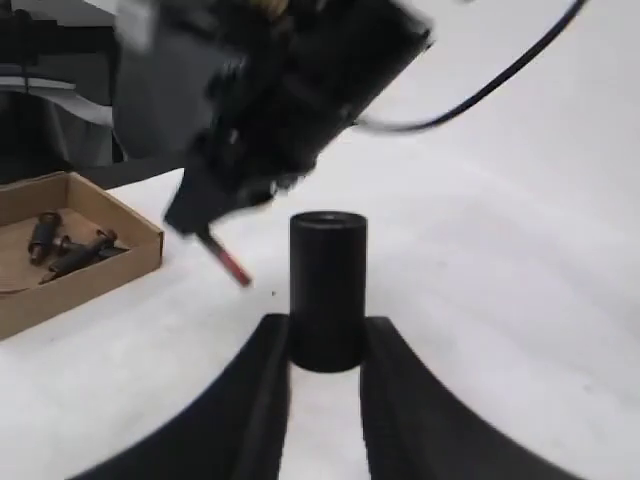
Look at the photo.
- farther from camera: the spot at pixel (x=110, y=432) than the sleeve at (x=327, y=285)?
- yes
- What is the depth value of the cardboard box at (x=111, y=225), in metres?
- 0.502 m
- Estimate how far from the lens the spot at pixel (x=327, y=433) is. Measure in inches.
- 13.6 in
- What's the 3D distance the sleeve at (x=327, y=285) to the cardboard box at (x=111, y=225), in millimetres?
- 443 mm
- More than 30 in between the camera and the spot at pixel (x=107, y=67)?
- yes
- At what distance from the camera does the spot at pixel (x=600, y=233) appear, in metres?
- 0.699 m
